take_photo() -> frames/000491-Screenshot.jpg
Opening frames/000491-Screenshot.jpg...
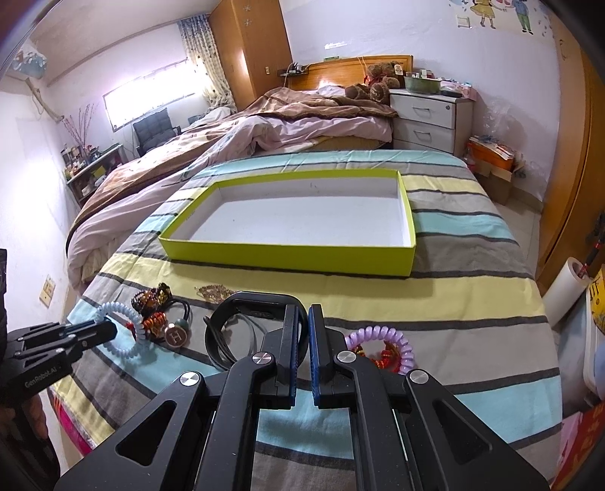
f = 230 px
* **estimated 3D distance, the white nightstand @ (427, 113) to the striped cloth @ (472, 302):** 46.4 inches
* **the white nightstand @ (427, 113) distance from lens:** 35.4 inches
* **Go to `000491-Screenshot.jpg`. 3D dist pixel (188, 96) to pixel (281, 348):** 125.4 inches
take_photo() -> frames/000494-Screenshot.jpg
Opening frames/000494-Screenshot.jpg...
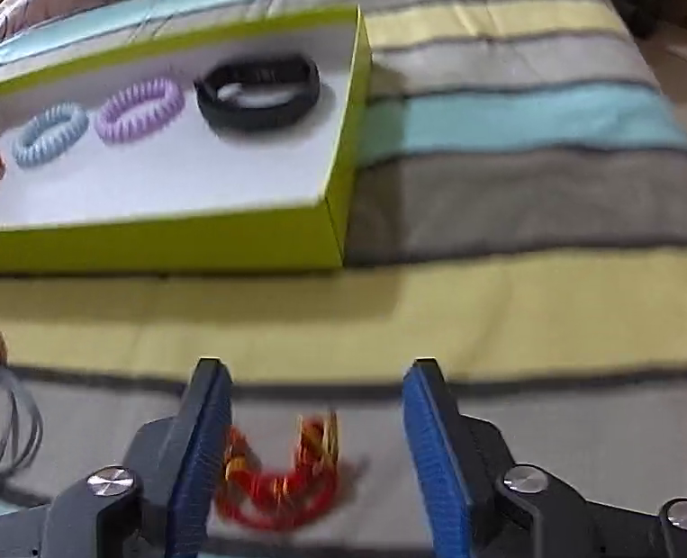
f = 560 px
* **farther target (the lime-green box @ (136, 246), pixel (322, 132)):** pixel (322, 132)
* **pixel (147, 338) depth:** 7.7 inches
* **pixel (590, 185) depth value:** 7.7 inches
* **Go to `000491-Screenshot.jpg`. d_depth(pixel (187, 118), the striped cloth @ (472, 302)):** 84.1 inches
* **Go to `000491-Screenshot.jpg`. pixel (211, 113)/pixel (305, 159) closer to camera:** pixel (305, 159)
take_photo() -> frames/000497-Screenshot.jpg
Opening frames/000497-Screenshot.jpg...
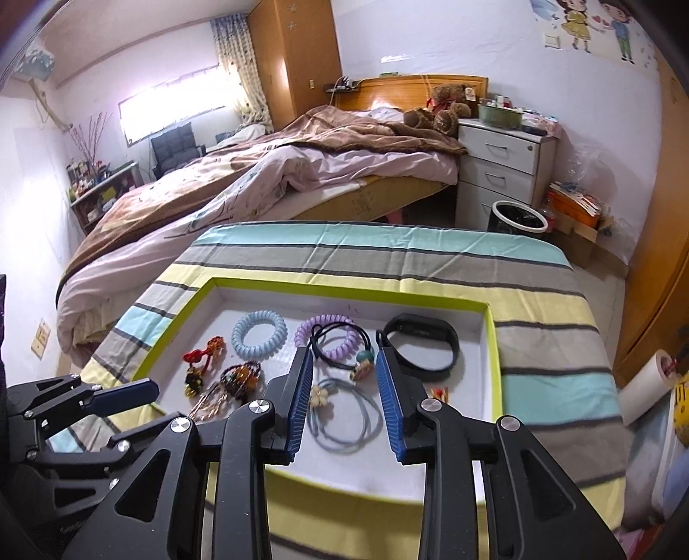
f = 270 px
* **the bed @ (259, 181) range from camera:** 26.2 inches
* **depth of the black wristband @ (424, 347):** 8.0 inches
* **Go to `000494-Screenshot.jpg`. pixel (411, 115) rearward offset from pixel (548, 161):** 1.4 inches
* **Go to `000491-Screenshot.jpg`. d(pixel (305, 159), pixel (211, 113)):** 101.7 inches
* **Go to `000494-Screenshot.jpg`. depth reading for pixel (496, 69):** 10.1 inches
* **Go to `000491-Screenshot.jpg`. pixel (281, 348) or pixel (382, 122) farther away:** pixel (382, 122)
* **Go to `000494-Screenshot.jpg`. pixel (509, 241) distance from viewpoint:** 7.5 inches
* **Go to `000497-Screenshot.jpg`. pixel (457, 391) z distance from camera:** 6.7 inches
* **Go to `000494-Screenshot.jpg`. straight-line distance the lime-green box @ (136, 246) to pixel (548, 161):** 6.5 inches
